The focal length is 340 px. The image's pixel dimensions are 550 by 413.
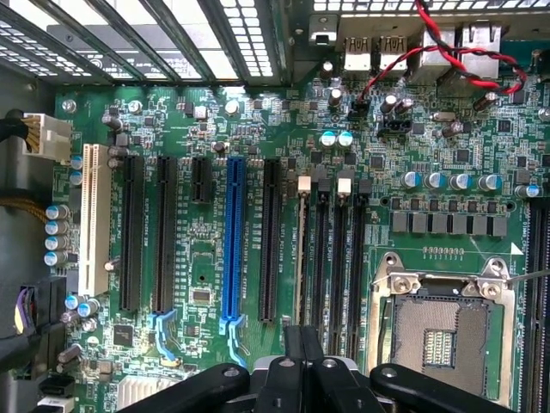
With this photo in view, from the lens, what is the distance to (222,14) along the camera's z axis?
122 mm

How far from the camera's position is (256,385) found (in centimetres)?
9.6

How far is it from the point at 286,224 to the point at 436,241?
0.084 meters

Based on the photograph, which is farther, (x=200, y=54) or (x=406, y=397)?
(x=200, y=54)

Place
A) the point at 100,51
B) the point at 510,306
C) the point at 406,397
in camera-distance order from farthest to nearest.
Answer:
the point at 510,306 → the point at 100,51 → the point at 406,397

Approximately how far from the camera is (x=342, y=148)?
190 millimetres

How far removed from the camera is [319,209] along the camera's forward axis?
190 mm

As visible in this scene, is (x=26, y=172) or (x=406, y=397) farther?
(x=26, y=172)

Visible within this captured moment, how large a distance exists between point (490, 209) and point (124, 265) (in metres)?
0.206

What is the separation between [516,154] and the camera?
18.2 centimetres

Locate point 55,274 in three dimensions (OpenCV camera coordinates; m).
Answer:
(-0.134, 0.039, 0.205)

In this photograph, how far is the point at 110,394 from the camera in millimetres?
205

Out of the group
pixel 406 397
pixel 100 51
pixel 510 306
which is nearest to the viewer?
pixel 406 397

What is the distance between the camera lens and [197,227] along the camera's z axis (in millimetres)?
199

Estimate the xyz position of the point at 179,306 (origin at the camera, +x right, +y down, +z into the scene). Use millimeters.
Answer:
(-56, 57, 200)

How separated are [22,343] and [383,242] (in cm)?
18.2

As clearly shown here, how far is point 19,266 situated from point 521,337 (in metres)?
0.283

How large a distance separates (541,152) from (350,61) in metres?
0.115

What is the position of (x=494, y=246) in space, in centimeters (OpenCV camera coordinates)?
(12.0, 2.0, 18.3)

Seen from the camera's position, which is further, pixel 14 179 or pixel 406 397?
pixel 14 179

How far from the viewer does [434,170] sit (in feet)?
0.609

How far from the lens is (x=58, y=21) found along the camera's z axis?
13.3cm

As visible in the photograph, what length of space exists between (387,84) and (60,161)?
195 mm
